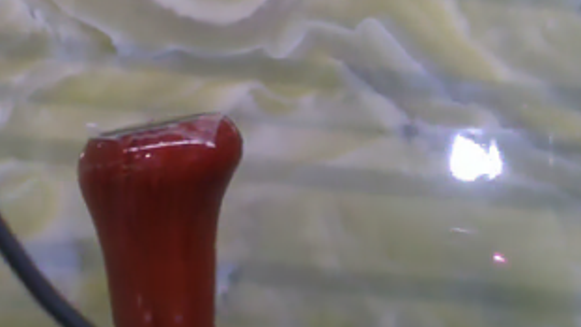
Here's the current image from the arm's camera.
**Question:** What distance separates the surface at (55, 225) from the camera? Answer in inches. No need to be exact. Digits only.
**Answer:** 12

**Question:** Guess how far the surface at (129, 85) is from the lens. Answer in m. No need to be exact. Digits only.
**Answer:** 0.32

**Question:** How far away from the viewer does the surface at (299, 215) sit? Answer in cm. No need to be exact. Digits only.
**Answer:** 33

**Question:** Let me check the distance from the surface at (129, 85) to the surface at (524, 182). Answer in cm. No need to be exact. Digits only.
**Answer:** 16

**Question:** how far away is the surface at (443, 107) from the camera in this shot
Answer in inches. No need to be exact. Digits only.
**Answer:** 13

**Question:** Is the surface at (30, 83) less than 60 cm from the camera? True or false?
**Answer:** true

